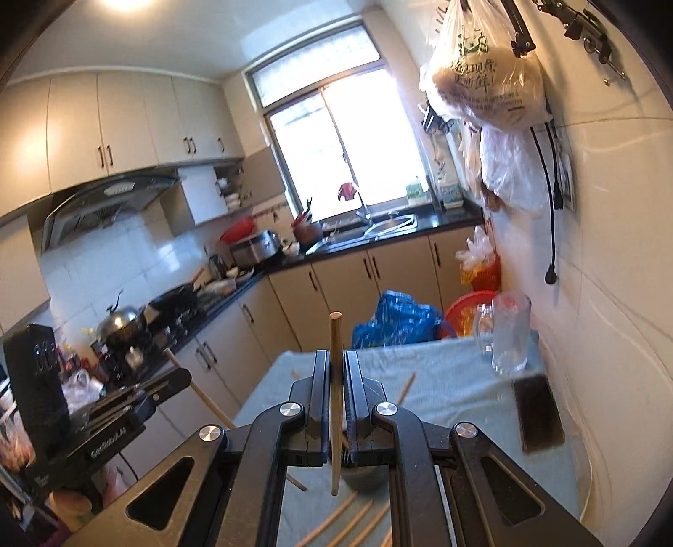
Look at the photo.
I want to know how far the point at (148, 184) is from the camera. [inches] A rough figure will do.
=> 40 inches
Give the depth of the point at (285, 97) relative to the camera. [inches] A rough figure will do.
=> 67 inches
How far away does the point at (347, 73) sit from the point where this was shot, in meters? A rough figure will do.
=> 1.50 meters
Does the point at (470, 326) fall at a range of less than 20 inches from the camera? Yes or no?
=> no
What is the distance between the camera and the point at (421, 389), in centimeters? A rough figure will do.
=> 48 centimeters
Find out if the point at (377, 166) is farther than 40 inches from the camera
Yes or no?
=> yes
